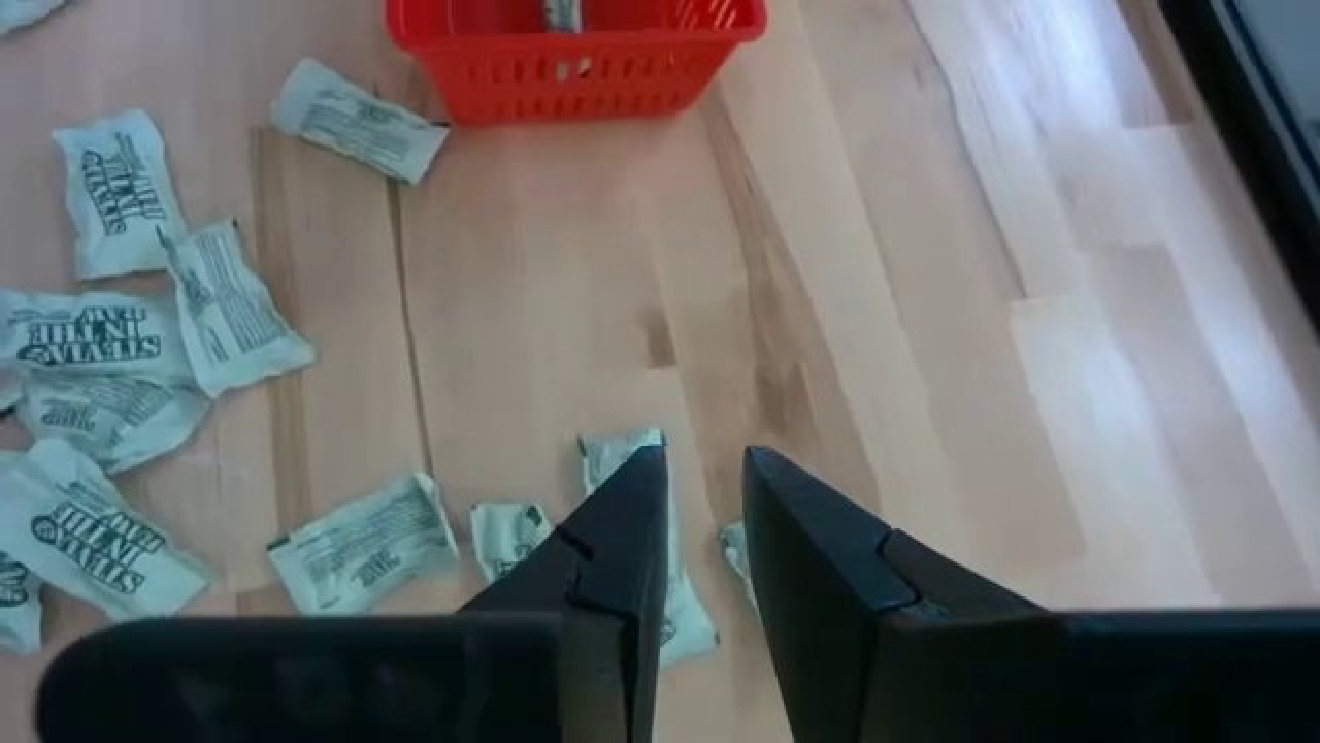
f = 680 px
1. Determine the physical width of the thin paper sachet at (x=378, y=543).
roughly 29 mm
2. How far off is the red basket at (x=520, y=73) from the thin paper sachet at (x=378, y=543)?
roughly 150 mm
3. At what distance from the camera does the thin paper sachet at (x=378, y=543) appear?
roughly 198 mm
